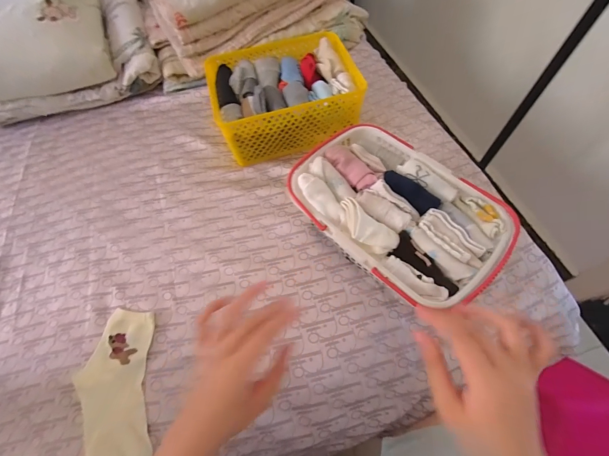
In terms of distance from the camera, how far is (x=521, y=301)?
417 millimetres

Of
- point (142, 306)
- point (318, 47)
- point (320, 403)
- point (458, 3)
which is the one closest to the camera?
point (320, 403)

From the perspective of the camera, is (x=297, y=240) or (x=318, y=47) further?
(x=318, y=47)

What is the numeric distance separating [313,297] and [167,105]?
560mm

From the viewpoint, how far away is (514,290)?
0.424m

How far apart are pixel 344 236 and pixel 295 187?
0.101 meters

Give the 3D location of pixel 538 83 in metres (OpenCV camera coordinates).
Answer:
(0.417, -0.257, 0.507)

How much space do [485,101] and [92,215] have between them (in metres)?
1.222

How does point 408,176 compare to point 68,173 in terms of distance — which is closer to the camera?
point 408,176

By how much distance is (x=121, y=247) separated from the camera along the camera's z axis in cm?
50.5

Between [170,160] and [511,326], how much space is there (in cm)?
61.9

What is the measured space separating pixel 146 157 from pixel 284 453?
1.945 feet

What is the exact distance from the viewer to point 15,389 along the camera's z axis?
1.321 ft

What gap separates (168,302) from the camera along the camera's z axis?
454mm

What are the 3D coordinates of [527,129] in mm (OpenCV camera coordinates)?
(702, -312, 900)

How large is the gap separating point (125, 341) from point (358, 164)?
43.4 cm

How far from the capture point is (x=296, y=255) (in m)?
0.475

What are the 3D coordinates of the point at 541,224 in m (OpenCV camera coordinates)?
(0.781, -0.010, 0.940)

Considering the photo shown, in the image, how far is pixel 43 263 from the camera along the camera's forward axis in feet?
1.636

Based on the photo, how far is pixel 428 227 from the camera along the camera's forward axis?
1.216ft

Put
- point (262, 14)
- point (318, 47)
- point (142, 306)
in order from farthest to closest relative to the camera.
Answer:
point (262, 14) → point (318, 47) → point (142, 306)

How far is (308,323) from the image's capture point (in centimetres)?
42.7

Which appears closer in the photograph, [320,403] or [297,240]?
[320,403]
